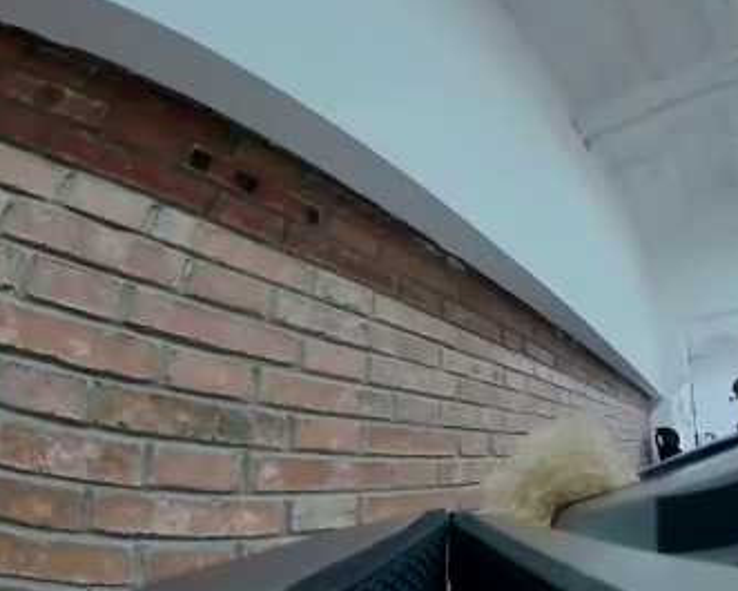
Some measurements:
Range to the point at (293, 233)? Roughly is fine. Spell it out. Fifty-six centimetres
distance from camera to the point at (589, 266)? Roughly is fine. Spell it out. One hundred seventeen centimetres
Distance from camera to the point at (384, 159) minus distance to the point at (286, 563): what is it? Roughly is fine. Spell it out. Forty-seven centimetres
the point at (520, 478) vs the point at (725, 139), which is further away The point at (725, 139)
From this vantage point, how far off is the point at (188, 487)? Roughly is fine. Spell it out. Thirty-six centimetres
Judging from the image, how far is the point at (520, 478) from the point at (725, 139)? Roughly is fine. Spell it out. Three hundred thirty-three centimetres
